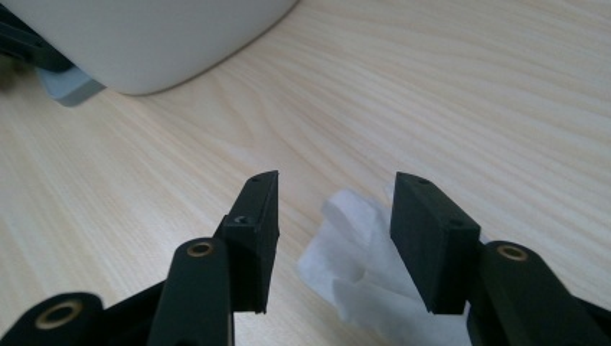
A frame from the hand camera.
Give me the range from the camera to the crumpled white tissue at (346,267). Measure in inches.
5.6 in
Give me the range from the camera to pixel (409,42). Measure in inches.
7.6 in
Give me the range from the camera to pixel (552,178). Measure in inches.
5.7 in
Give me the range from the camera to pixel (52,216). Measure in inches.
7.2 in
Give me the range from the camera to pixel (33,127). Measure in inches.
8.6 in
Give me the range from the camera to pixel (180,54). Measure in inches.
7.5 in
